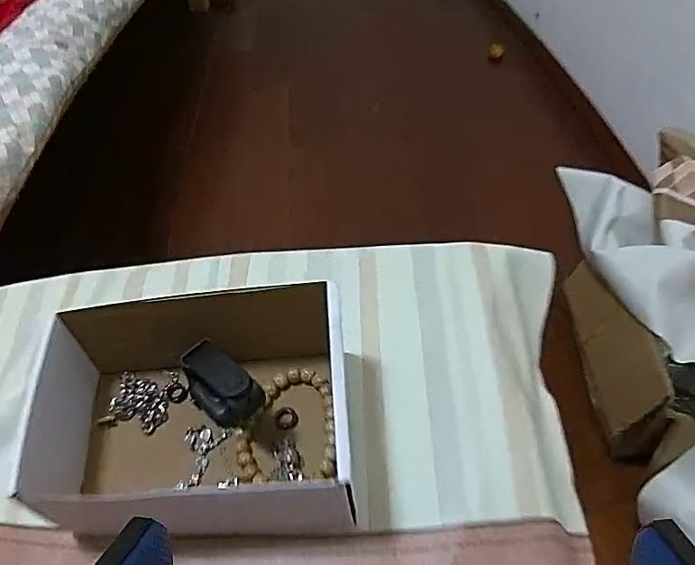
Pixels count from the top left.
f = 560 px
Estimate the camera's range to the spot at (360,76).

150 centimetres

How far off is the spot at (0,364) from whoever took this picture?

38 centimetres

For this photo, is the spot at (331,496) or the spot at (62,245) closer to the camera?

the spot at (331,496)

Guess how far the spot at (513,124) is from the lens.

132 centimetres

